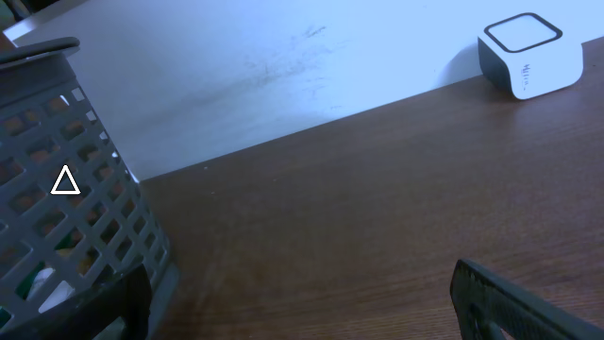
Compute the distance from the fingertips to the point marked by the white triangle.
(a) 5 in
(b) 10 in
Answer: b
